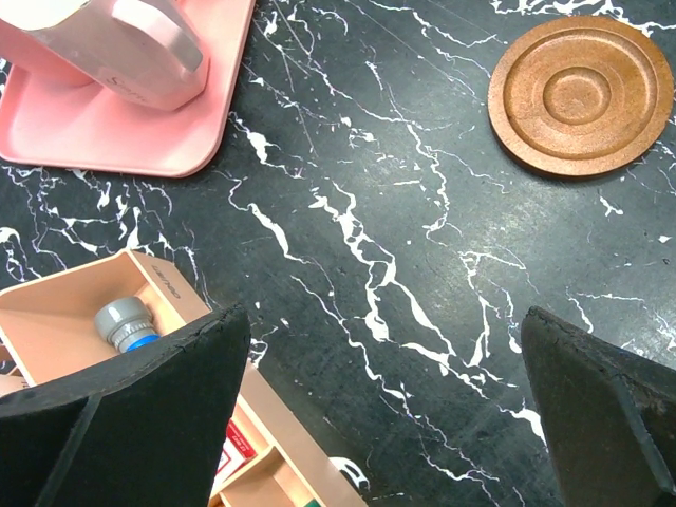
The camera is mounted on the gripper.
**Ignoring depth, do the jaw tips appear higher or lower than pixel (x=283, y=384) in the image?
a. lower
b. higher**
b

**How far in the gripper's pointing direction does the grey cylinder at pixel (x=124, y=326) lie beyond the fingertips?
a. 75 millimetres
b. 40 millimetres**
a

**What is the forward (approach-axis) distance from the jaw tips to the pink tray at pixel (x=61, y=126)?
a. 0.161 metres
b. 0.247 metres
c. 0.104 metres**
b

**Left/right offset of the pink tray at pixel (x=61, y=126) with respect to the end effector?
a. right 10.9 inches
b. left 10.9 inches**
b

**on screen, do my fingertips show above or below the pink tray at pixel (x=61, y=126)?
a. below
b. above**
a

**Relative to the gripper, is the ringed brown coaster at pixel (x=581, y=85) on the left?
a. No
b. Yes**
a

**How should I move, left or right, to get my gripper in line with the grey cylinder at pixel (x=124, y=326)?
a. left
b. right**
a

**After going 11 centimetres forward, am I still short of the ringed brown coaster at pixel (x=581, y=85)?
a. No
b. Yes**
b

